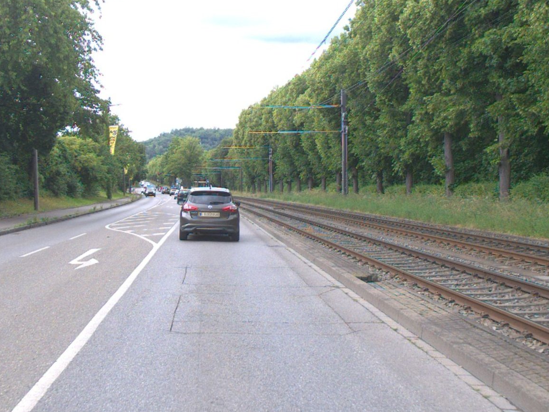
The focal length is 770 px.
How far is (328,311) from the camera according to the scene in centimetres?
977

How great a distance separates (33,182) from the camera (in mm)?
53059

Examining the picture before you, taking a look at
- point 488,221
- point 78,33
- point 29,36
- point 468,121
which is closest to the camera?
point 488,221

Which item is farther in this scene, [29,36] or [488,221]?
[29,36]

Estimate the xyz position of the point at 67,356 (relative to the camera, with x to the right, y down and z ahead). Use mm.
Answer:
(-1864, 1297, 6900)

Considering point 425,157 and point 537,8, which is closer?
point 537,8

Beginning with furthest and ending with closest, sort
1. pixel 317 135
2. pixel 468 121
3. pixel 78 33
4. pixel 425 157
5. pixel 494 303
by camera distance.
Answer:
1. pixel 317 135
2. pixel 425 157
3. pixel 468 121
4. pixel 78 33
5. pixel 494 303

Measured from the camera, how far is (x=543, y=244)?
20.2 m

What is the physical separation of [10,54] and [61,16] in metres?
2.97

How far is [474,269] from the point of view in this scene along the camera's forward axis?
49.4 feet

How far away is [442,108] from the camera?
40.3m

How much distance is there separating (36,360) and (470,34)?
101 ft

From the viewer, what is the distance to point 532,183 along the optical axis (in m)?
32.3

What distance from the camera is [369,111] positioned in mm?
59530

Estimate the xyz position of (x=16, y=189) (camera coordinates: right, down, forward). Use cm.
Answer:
(-1611, -99, 4727)

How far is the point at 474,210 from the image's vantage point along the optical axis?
30.3 m

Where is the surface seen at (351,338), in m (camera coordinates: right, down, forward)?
(0.80, 1.31, 8.09)

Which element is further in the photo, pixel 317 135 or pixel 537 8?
pixel 317 135

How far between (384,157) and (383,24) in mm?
16136

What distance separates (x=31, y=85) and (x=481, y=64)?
2212 cm

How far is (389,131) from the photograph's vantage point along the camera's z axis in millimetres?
51536

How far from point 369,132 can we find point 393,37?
560 inches

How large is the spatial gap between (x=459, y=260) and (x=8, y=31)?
74.2 feet
